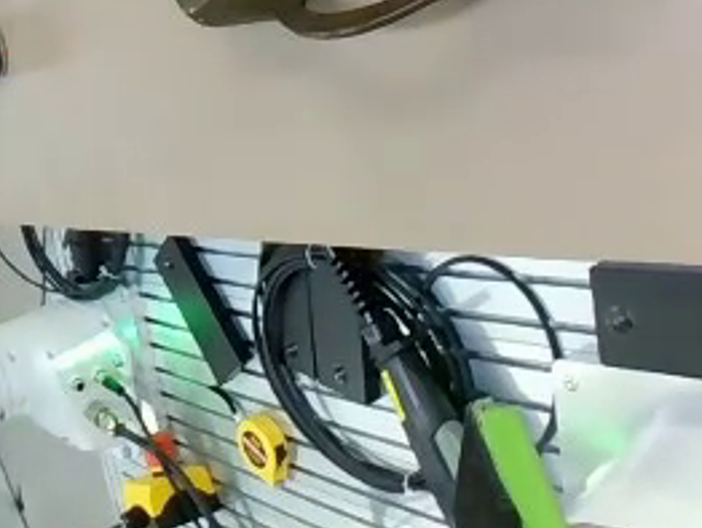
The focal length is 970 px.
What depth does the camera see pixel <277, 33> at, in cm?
50.1
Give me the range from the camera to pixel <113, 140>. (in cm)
68.1
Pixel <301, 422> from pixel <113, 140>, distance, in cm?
31.4
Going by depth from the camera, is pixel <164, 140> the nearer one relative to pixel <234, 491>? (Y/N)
Y
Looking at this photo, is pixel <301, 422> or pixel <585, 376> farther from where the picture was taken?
pixel <301, 422>
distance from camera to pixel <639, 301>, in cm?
54.6
